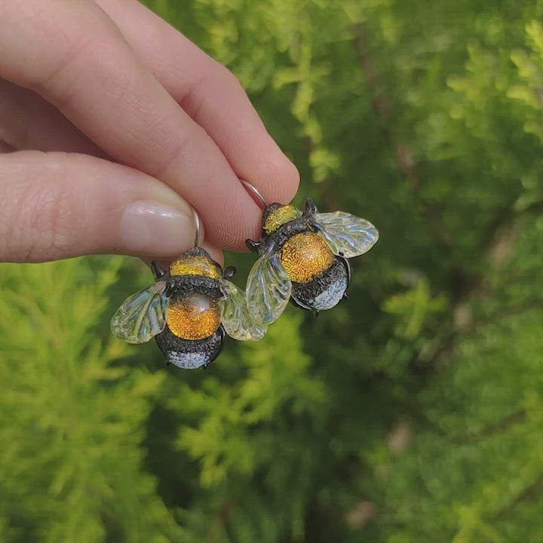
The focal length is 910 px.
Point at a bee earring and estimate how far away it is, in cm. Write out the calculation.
Location: (188, 309)
Opposite edges: (111, 324), (245, 300)
Apparent span = sqrt((245 - 111)^2 + (324 - 300)^2) = 136 px
Real span: about 2.3 cm
Distance = focal length * real span / apparent span = 910 * 2.3 / 136 = 15.4 cm
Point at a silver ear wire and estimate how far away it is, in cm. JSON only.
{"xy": [196, 226], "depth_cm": 17.4}
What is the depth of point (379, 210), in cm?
23.2
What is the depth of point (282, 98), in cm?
22.9
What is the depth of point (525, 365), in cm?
21.3
